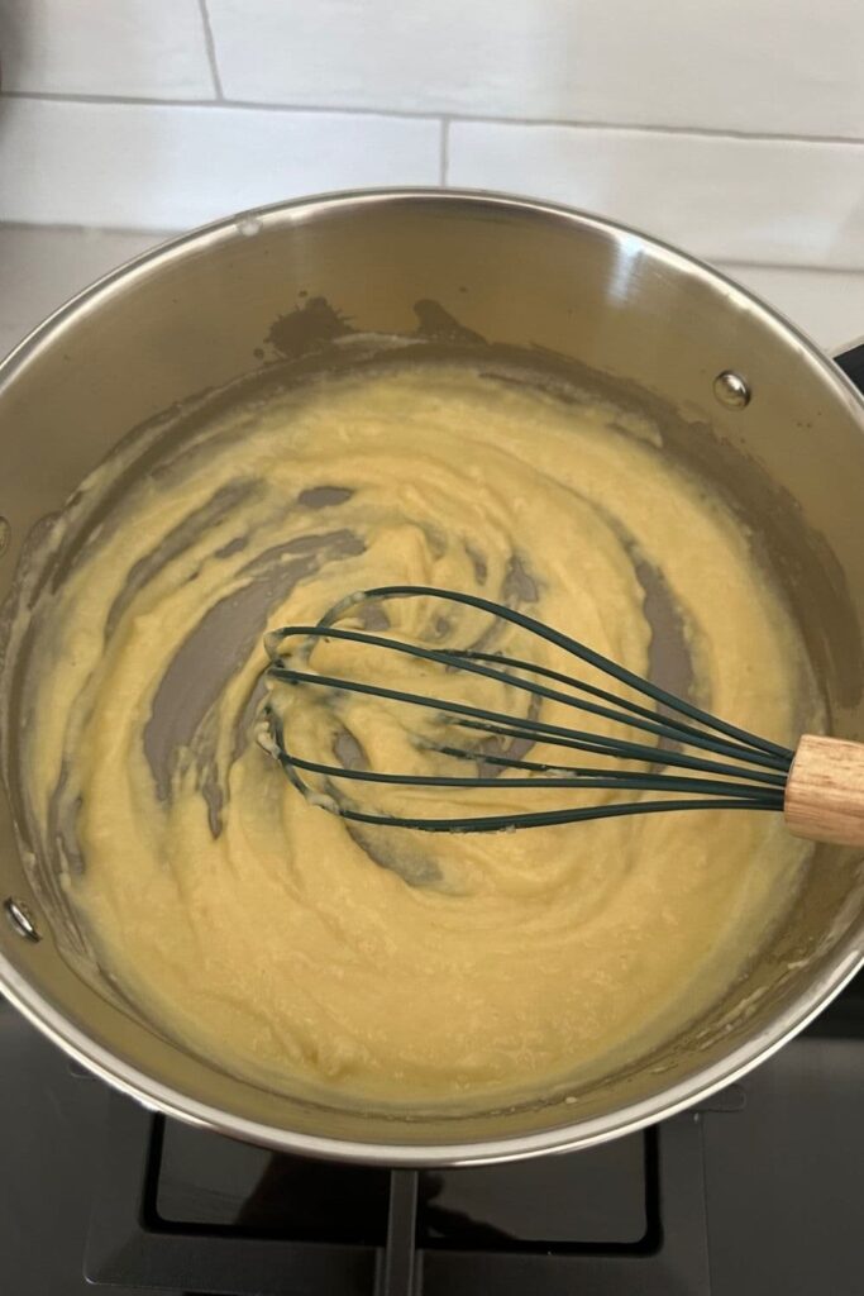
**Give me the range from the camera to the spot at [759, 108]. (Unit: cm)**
47.1 centimeters.

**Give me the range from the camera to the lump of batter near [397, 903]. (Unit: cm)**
44.4 centimeters.

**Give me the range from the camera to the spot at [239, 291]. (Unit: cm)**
46.2 centimeters.

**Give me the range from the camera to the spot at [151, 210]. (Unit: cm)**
51.9 centimeters.

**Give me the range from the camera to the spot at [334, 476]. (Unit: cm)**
50.6 centimeters.

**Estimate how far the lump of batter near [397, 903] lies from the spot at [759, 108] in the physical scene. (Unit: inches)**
9.4 inches.

